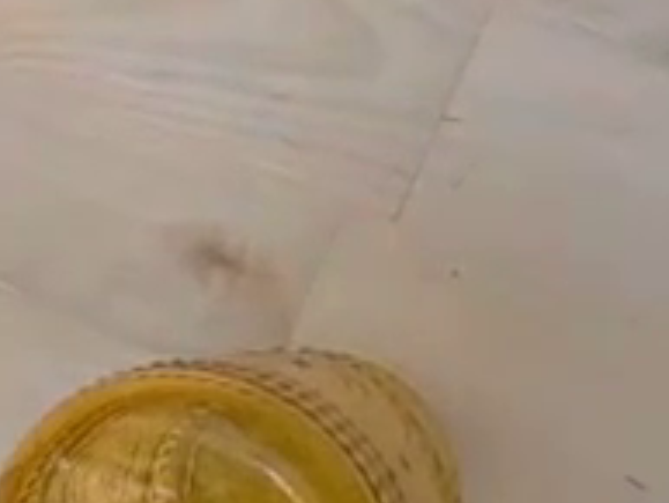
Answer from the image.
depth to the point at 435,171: 23.7 centimeters.
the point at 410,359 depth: 23.5 centimeters.
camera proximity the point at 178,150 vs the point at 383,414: The point at 383,414.
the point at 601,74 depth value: 23.2 centimeters.
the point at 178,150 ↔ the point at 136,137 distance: 1.0 centimeters.
